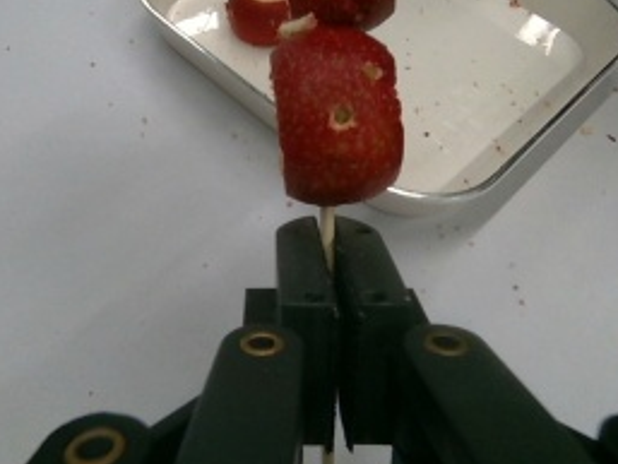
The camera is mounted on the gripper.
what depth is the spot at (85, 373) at 12.5 cm
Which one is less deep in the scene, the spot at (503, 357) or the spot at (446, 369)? the spot at (446, 369)
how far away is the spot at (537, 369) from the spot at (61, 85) 17.5 cm
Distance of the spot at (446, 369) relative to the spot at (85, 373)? 9.5 cm
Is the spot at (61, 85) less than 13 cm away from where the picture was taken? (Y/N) N
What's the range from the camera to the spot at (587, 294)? 16.0 cm
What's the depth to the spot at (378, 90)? 8.1 cm
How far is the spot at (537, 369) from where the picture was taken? 14.4 cm
